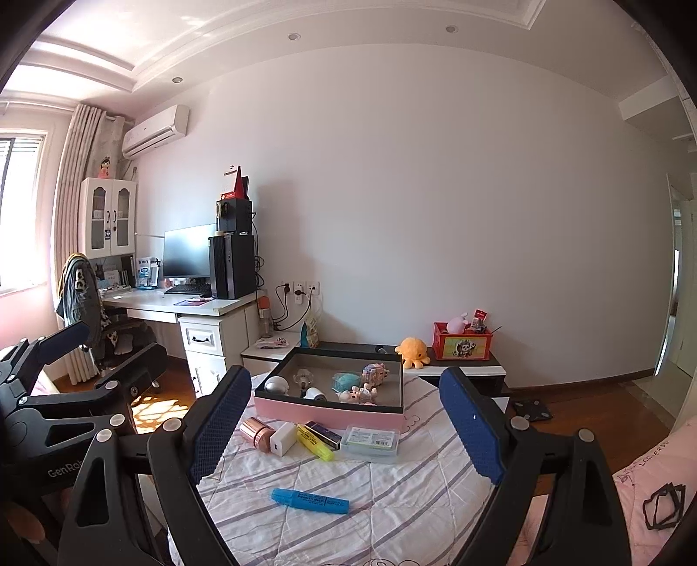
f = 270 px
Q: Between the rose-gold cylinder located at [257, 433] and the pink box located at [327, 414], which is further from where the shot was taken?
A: the pink box
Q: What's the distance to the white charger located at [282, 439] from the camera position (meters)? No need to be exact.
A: roughly 0.37 meters
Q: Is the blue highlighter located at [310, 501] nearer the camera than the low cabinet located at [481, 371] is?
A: yes
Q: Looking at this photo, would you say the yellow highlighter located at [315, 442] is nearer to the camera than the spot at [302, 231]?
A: yes
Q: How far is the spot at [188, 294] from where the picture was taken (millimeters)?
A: roughly 1609 millimeters
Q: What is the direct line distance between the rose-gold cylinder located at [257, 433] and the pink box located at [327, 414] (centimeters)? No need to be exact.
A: roughly 13 centimeters
